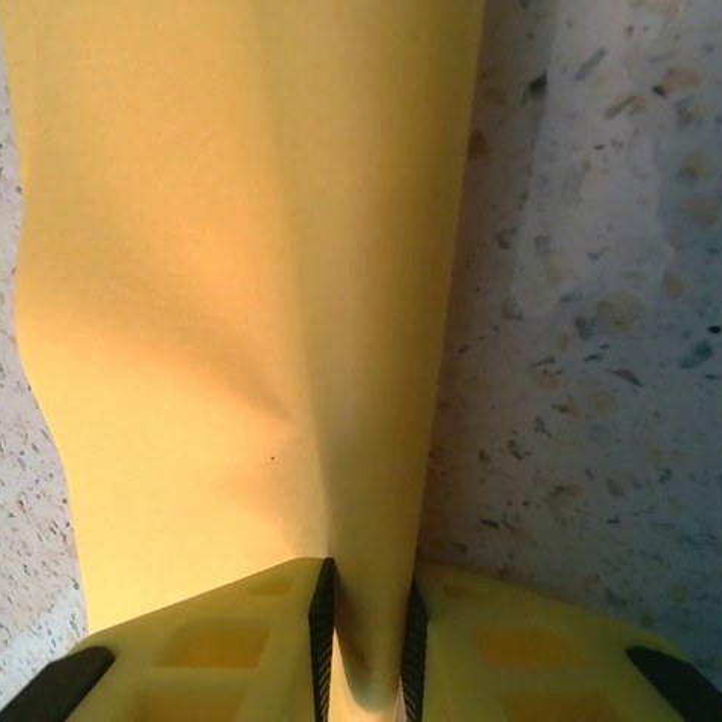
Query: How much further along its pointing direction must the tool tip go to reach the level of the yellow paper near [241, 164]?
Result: Approximately 1.5 cm.
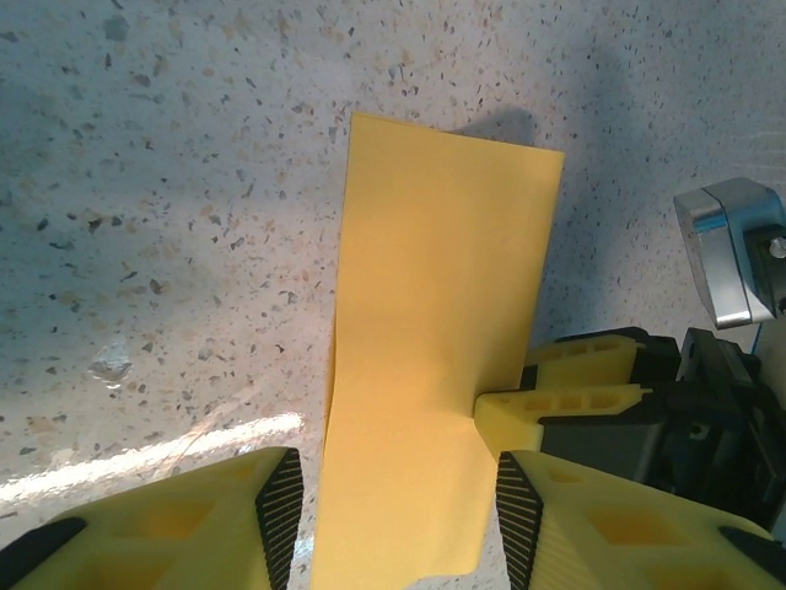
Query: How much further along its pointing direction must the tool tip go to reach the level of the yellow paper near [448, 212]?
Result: Approximately 9.2 cm.
